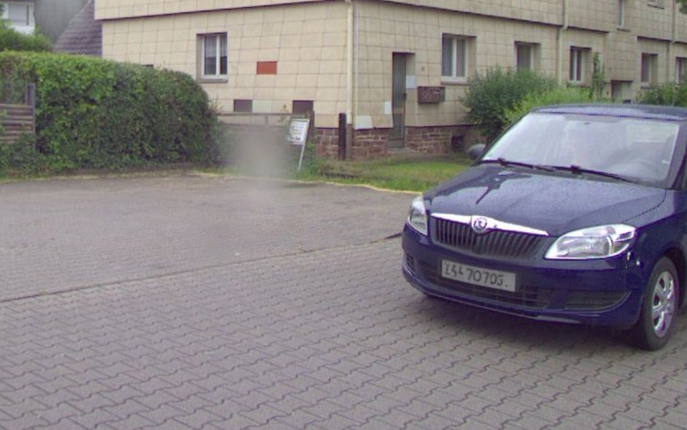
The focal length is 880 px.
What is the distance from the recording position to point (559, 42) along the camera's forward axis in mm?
25518

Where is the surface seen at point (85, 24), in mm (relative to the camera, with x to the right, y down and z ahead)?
(-8433, -6028, 27760)

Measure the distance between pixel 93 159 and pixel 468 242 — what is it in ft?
36.2

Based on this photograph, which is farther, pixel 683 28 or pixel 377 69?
pixel 683 28

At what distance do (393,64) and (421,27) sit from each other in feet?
4.37

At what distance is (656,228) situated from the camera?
19.1ft

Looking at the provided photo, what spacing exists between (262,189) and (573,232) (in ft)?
29.1

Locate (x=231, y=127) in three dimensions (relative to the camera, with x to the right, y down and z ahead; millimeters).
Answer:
(-2265, -1694, 17902)

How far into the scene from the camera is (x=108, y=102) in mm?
15778

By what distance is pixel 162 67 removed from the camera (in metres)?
17.8

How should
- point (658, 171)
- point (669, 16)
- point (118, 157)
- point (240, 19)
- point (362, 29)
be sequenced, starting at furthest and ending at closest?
1. point (669, 16)
2. point (240, 19)
3. point (362, 29)
4. point (118, 157)
5. point (658, 171)

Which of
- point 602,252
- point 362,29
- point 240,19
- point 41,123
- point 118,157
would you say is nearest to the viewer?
point 602,252

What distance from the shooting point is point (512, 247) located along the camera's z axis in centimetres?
571

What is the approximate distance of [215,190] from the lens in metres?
13.6

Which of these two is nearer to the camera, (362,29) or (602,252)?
(602,252)

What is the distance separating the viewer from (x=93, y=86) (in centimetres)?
1557

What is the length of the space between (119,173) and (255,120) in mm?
4430

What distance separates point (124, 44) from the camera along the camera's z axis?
2166 centimetres

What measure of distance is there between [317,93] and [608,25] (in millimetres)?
12857

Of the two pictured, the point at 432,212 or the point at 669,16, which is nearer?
the point at 432,212

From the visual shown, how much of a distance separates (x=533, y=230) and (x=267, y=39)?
1413 cm

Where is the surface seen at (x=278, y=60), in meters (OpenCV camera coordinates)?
(-1.39, -3.18, 18.94)

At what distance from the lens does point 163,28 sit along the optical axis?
68.2 feet
